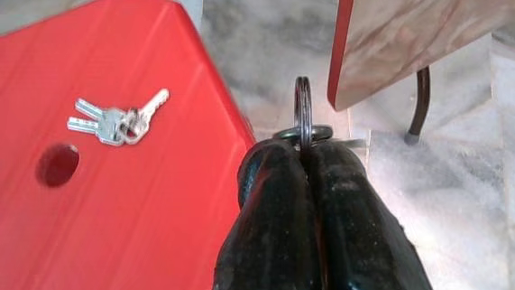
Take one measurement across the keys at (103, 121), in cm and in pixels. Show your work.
True span ≈ 6.4 cm
Edge pixels: (67, 126), (152, 116)
Apparent span = √((152 − 67)² + (126 − 116)²) = 86 px
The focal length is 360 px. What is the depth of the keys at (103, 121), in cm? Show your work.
Distance from the camera = focal length × true span / apparent span = 360 × 6.4 / 86 = 26.8 cm
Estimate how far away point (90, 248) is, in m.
0.240
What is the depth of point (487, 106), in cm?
76.2
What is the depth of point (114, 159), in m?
0.262
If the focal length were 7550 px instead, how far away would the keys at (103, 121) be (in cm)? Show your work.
Distance from the camera = focal length × true span / apparent span = 7550 × 6.4 / 86 = 561.9 cm
